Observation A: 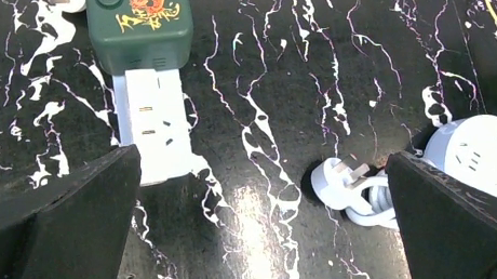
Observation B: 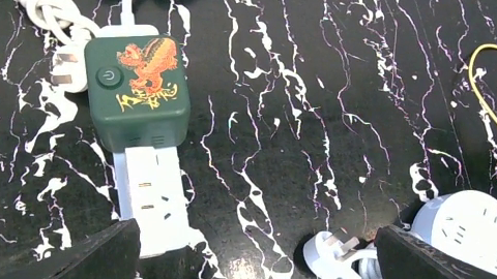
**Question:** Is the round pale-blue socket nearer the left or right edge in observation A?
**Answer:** right

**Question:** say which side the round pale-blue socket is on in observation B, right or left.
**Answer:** right

